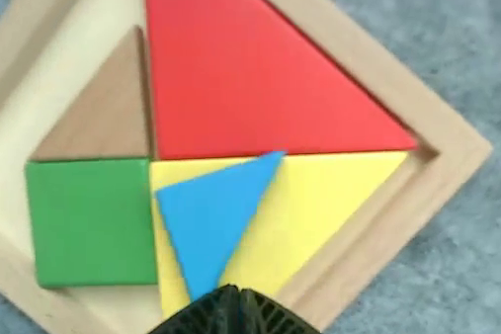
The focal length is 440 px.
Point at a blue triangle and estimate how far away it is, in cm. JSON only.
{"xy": [212, 215], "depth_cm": 11.7}
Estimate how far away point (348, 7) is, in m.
0.12
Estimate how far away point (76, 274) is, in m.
0.12
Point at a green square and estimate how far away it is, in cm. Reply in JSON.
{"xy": [90, 219], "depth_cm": 12.0}
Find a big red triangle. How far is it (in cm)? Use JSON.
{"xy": [248, 71], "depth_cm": 11.3}
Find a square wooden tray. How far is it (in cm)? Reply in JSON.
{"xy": [455, 150], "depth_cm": 11.3}
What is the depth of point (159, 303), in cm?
13.0
